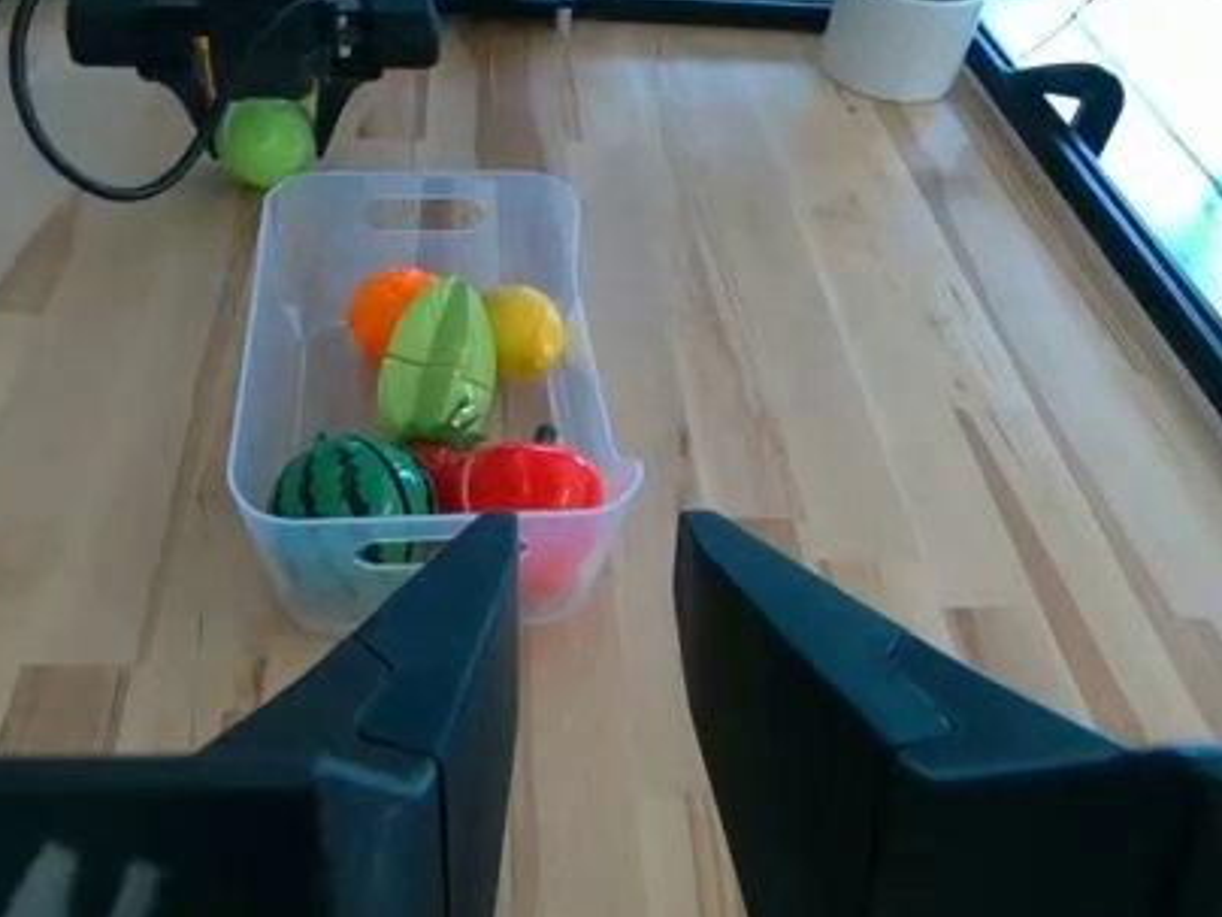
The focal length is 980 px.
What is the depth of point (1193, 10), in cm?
274.7
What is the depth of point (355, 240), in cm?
46.1
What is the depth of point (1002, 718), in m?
0.061
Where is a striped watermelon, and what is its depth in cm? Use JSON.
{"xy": [355, 476], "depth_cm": 34.1}
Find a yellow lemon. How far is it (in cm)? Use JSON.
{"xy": [530, 331], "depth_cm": 41.2}
